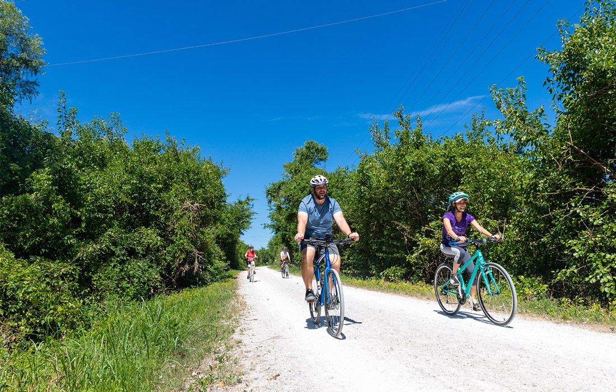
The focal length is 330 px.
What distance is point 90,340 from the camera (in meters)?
4.30

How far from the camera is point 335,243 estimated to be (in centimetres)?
502

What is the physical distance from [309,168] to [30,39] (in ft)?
88.1

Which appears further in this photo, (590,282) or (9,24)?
(9,24)

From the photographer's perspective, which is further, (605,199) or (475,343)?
(605,199)

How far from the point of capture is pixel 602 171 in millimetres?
7281

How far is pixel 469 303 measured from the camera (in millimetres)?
6090

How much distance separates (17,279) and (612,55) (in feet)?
47.6

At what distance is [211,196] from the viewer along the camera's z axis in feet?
73.1

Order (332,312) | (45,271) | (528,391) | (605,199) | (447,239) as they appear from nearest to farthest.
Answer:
(528,391) → (332,312) → (447,239) → (605,199) → (45,271)

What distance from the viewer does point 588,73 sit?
6.71m

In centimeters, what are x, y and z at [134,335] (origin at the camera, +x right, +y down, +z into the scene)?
(-253, 204, 488)

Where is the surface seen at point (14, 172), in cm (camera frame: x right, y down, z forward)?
(-1370, -111, 1559)

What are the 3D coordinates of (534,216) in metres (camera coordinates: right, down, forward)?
(5.58, 0.50, 8.21)

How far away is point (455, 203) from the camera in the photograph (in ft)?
18.9

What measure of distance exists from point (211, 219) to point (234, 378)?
19877 millimetres

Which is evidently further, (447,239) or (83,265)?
(83,265)

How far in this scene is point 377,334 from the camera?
471cm

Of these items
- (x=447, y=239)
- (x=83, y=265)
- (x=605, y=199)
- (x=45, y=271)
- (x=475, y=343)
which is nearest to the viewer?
(x=475, y=343)

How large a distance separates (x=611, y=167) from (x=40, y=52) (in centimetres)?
2992

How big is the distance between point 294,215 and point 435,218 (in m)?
21.5

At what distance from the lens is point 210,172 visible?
23.5 meters

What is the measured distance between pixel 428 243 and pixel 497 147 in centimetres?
482
